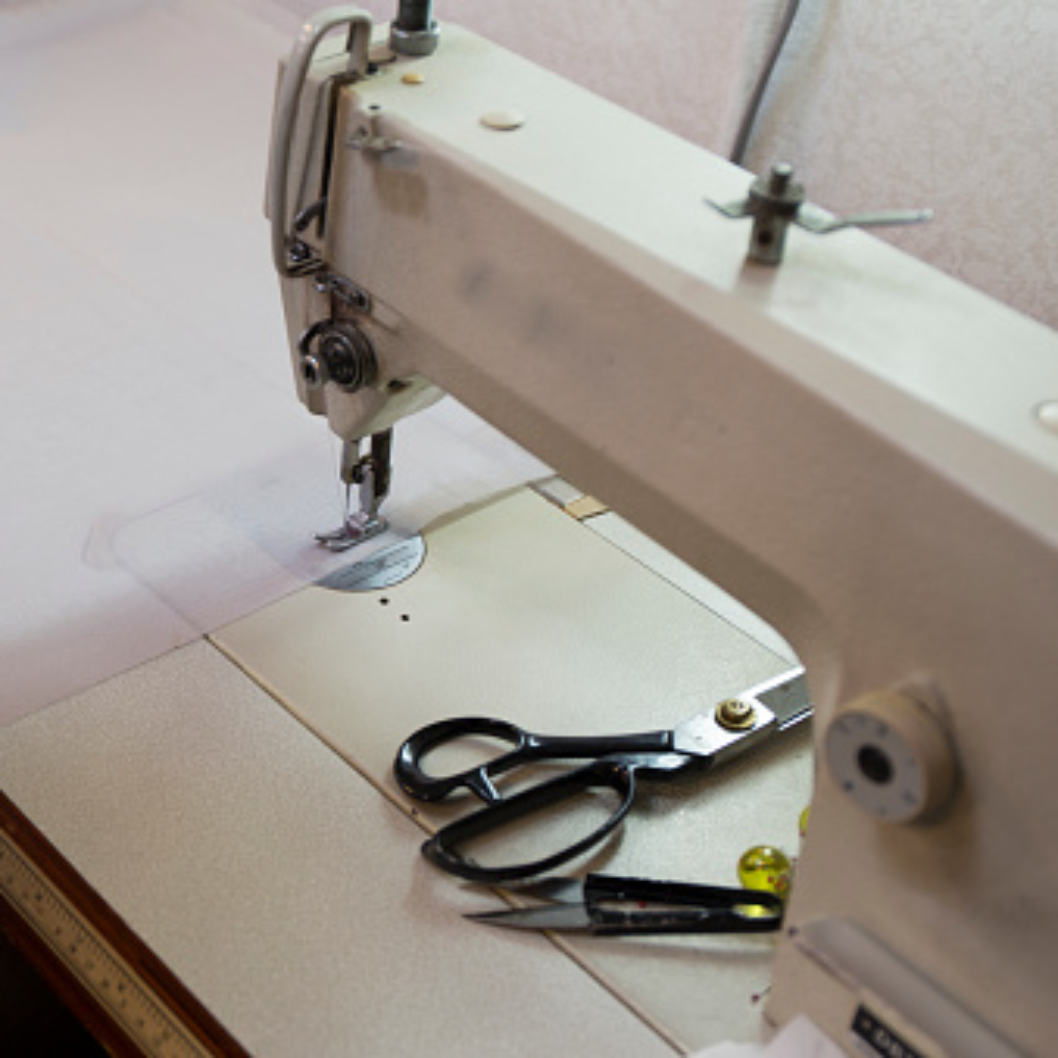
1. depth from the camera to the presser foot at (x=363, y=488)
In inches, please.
44.9 inches.
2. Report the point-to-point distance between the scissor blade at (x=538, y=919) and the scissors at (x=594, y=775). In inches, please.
2.8 inches.
